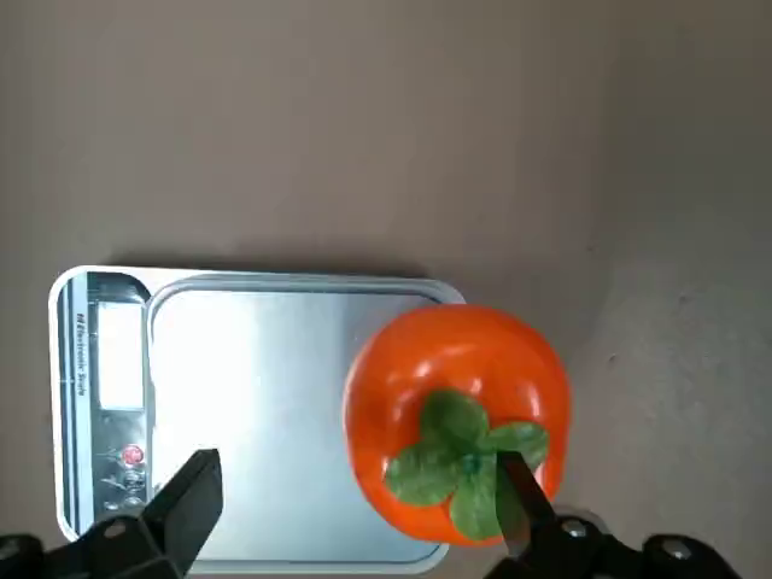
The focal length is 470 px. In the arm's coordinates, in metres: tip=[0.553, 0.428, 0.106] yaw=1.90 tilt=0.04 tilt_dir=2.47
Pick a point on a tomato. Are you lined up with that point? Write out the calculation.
Tomato: at (457, 416)
Where the gripper would land: (362, 448)
Gap right in the picture ≈ 0.031 m
Gap up in the picture ≈ 0.014 m
Picture right, in the arm's axes = (cos(yaw), sin(yaw)) = (cos(1.90), sin(1.90)) = (-0.323, 0.946)
Picture up, in the arm's axes = (-sin(yaw), cos(yaw)) = (-0.946, -0.323)
Move = gap right * picture right + gap up * picture up = 0.031 * (-0.323, 0.946) + 0.014 * (-0.946, -0.323) = (-0.023, 0.025) m
New position = tip + move = (0.553, 0.428) + (-0.023, 0.025) = (0.530, 0.453) m
Length of the move = sqrt((-0.023)^2 + 0.025^2) = 0.034 m
Lined up (within 0.02 m)? 0.034 >= 0.02, so no
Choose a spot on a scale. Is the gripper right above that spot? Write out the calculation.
Scale: at (258, 416)
Where the gripper would land: (362, 448)
Gap right in the picture ≈ -0.051 m
Gap up in the picture ≈ -0.011 m (as if seen from straight overhead; perspective puts the point's pixel above the landing spot)
Picture right, in the arm's axes = (cos(yaw), sin(yaw)) = (cos(1.90), sin(1.90)) = (-0.323, 0.946)
Picture up, in the arm's axes = (-sin(yaw), cos(yaw)) = (-0.946, -0.323)
Move = gap right * picture right + gap up * picture up = -0.051 * (-0.323, 0.946) + (-0.011) * (-0.946, -0.323) = (0.027, -0.045) m
New position = tip + move = (0.553, 0.428) + (0.027, -0.045) = (0.580, 0.383) m
Length of the move = sqrt(0.027^2 + (-0.045)^2) = 0.052 m
Lined up (within 0.02 m)? 0.052 >= 0.02, so no
